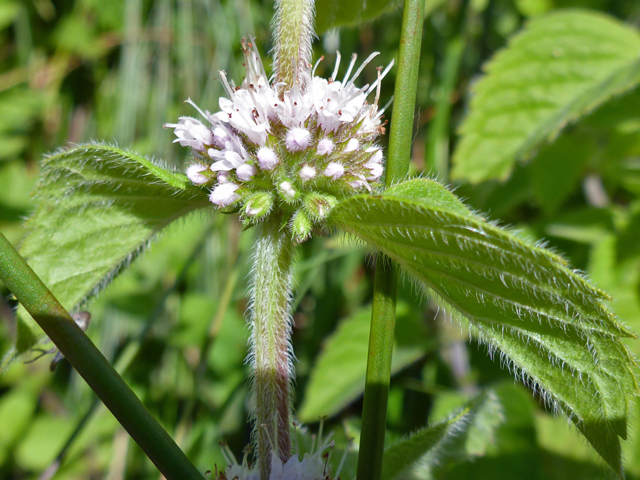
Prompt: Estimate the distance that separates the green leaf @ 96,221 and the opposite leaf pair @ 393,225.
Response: 1.2 inches

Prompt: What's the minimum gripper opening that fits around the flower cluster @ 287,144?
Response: 0.7 inches

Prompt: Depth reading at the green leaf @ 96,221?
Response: 3.2 inches

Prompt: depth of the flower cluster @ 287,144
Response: 2.8 inches

